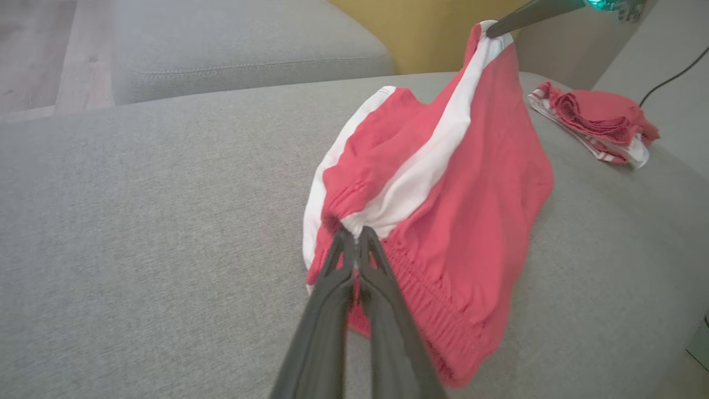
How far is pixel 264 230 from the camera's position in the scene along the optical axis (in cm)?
20.0

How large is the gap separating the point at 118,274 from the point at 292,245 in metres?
0.110

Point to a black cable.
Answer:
[679, 74]

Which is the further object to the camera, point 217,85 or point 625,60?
point 625,60

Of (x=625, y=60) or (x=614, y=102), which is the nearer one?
(x=614, y=102)

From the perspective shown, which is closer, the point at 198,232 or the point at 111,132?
the point at 198,232

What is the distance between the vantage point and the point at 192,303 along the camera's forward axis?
0.162 m

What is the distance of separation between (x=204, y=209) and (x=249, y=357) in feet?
0.374

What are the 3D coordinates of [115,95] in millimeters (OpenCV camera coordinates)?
(-406, -199, 441)

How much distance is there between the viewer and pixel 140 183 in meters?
0.213

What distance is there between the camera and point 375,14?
0.692 meters

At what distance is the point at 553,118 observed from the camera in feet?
1.298

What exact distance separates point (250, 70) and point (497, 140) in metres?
0.430

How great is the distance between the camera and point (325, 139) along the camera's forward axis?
280mm

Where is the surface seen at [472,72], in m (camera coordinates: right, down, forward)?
(0.100, -0.119, 0.228)

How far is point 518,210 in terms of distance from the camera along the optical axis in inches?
8.59

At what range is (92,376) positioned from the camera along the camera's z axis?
133 millimetres

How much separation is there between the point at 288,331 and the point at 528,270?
0.637 feet
